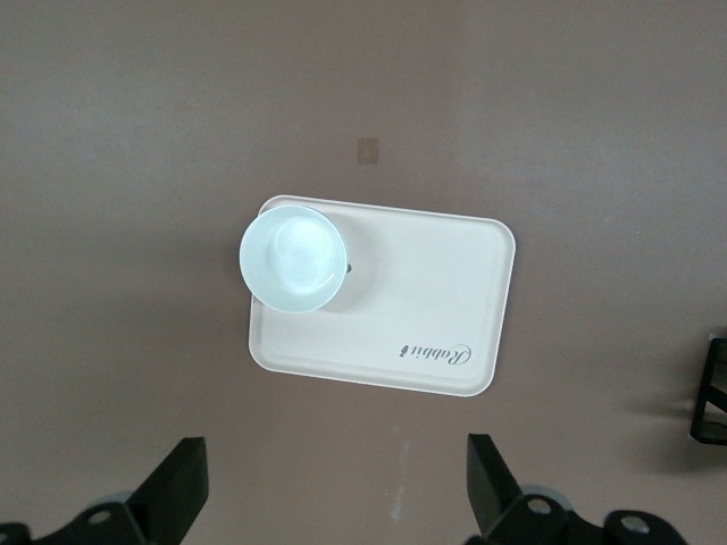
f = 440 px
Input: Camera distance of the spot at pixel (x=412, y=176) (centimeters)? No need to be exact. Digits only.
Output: 52
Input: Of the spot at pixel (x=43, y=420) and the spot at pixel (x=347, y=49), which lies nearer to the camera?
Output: spot at pixel (x=347, y=49)
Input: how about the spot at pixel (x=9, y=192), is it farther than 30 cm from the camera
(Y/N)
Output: Y
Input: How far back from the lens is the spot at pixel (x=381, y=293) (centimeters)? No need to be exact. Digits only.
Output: 54
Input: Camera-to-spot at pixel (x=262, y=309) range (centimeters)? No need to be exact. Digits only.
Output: 55
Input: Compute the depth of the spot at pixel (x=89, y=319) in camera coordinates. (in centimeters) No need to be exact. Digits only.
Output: 57
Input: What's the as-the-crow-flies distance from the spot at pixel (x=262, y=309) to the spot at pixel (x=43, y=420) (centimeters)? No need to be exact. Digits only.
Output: 35
